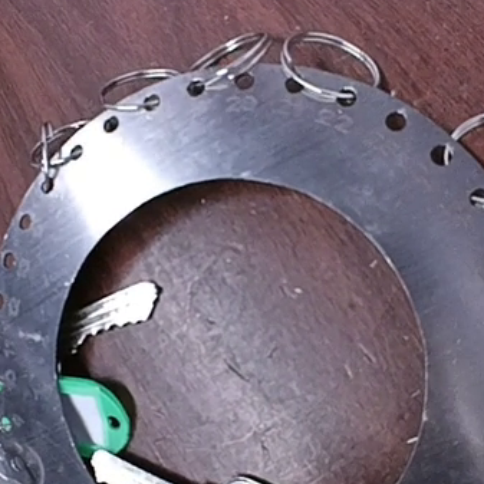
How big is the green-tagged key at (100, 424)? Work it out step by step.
Physical size ≈ 1.8 cm
Edge pixels: (88, 379), (108, 450)
Apparent size = √((108 − 88)² + (450 − 379)²) = 74 px
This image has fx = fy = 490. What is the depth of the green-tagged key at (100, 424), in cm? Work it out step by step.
Distance = focal length × physical size / apparent size = 490 × 1.8 / 74 = 11.9 cm
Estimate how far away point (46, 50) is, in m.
0.133
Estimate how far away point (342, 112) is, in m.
0.098
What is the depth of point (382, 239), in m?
0.096
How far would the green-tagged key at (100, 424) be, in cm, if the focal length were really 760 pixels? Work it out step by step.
Distance = focal length × physical size / apparent size = 760 × 1.8 / 74 = 18.5 cm
